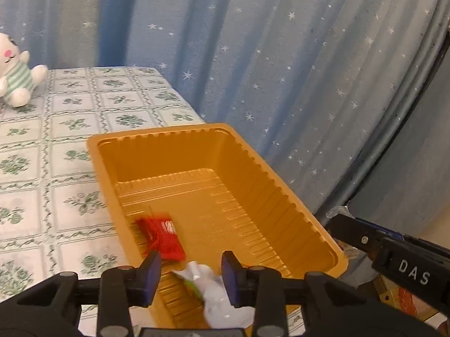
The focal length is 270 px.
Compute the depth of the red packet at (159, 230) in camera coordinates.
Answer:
It's roughly 10.9 inches from the lens.
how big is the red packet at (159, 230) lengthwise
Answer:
I make the red packet at (159, 230) about 2.0 inches.
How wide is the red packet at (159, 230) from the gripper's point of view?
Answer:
roughly 1.3 inches
